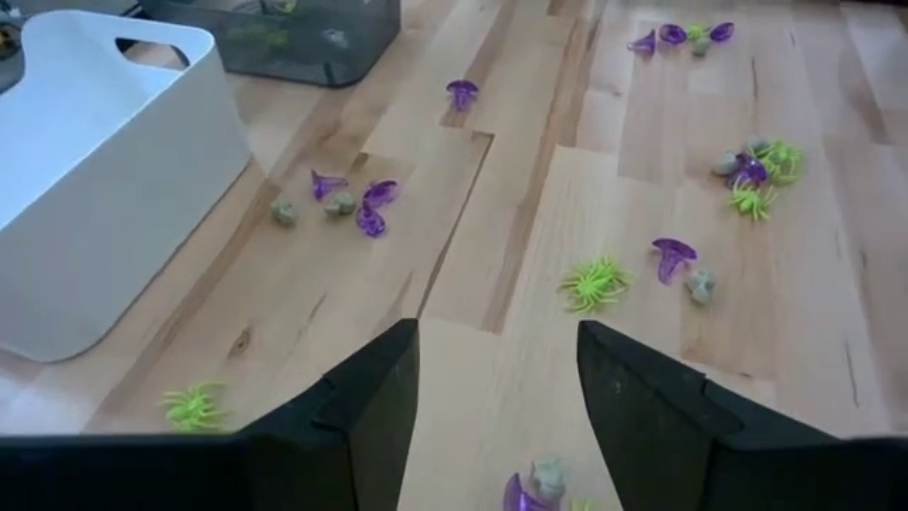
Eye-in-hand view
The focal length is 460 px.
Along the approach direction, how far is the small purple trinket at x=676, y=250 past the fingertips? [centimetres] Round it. 15 centimetres
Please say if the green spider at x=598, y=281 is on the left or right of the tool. right
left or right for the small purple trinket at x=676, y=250 right
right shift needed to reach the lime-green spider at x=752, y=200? yes
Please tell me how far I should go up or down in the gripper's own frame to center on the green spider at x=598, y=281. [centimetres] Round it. down 4 centimetres
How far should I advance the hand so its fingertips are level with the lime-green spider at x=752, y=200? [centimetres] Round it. 18 centimetres
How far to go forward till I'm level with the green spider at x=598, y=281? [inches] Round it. 5 inches
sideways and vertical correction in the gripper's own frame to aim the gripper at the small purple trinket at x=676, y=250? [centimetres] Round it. right 11 centimetres, down 3 centimetres
